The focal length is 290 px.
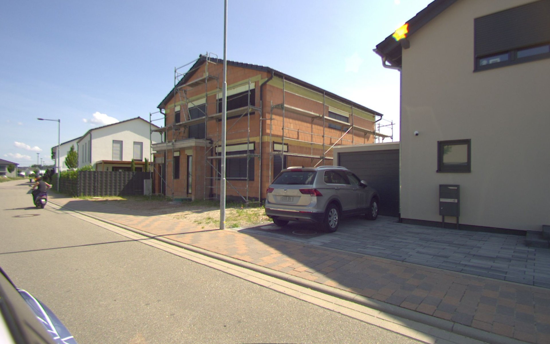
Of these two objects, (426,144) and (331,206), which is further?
(426,144)

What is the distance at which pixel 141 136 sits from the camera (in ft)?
103

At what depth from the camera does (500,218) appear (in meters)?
7.07

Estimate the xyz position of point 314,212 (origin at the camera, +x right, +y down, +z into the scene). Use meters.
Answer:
(1.00, 0.92, 6.51)

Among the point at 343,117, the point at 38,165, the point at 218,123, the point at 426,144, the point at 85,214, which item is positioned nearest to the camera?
the point at 426,144

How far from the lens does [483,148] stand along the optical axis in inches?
290

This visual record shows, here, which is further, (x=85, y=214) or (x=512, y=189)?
(x=85, y=214)

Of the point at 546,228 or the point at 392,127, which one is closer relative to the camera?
the point at 546,228

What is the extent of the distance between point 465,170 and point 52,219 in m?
13.5

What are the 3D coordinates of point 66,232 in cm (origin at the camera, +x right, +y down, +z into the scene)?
(-546, 160, 765)

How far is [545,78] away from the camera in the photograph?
6.58m

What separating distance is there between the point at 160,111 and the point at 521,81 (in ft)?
60.9

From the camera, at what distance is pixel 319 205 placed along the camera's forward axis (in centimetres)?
663

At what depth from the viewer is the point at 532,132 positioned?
6724mm

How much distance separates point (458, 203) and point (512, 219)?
115cm

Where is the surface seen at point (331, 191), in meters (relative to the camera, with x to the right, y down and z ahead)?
(1.48, 0.48, 6.96)

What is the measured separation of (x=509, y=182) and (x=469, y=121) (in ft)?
5.72

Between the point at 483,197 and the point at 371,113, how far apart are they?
14045mm

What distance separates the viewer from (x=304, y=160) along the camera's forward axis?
48.4 feet

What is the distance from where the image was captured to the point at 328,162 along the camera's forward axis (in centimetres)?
1643

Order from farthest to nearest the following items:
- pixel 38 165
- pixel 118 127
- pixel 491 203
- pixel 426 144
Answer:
pixel 38 165 > pixel 118 127 > pixel 426 144 > pixel 491 203

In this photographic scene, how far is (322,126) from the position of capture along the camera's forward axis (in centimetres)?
1601

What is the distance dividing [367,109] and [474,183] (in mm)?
12374
